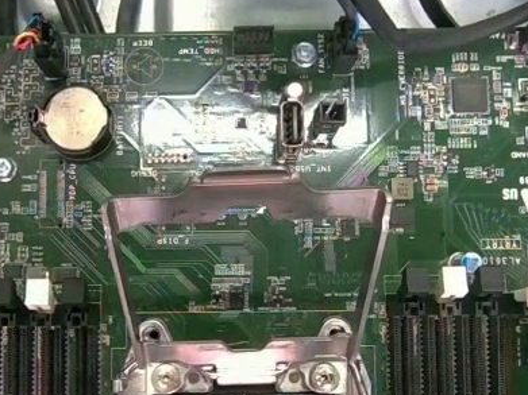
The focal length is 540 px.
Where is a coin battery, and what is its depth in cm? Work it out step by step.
Pixel: (72, 123)
Edges: (50, 96), (104, 150)
Span in the image = sqrt((104 - 50)^2 + (150 - 96)^2) = 76 px
True span: about 2.3 cm
Distance = focal length * true span / span in the image = 540 * 2.3 / 76 = 16.3 cm
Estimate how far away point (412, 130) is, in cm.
16.7
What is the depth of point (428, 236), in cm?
16.4
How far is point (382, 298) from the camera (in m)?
0.163
